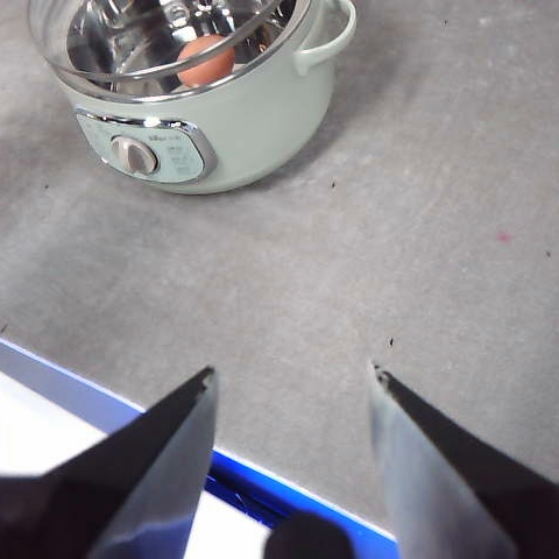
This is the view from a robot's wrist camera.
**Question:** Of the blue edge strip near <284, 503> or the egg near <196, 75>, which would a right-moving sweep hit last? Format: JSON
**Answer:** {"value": "the blue edge strip"}

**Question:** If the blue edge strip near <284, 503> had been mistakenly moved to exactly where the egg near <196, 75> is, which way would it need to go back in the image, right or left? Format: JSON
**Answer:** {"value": "right"}

